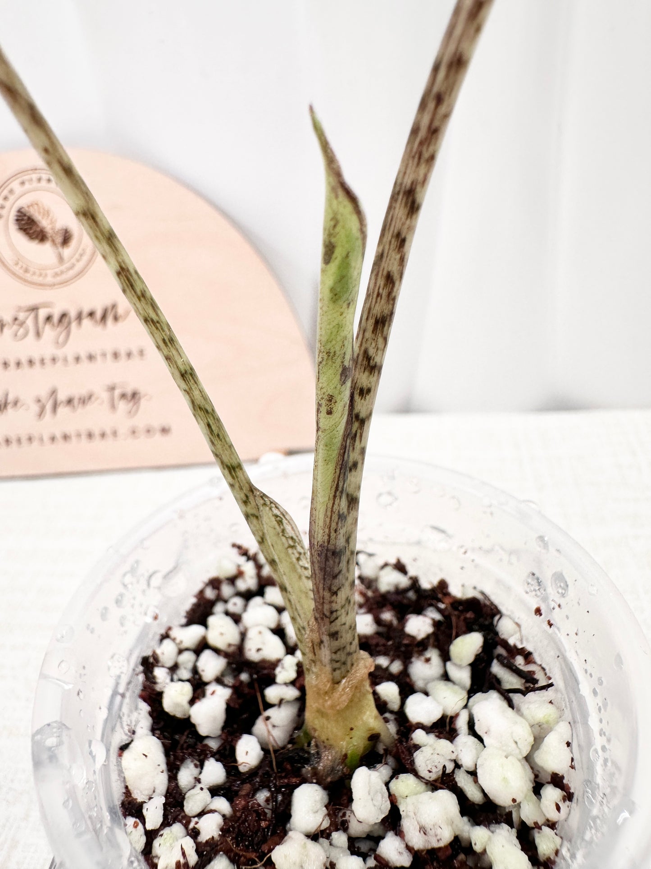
Which sits in front relative to the camera, the white perlite seen at (503,727) or the leaf sheath seen at (336,420)?
A: the white perlite B: the leaf sheath
B
Is distance camera to pixel (384,470) smaller than 5 in?
A: Yes B: No
B
Would you say pixel (23,158) sits under 20 in away from the camera?
A: No B: Yes
B
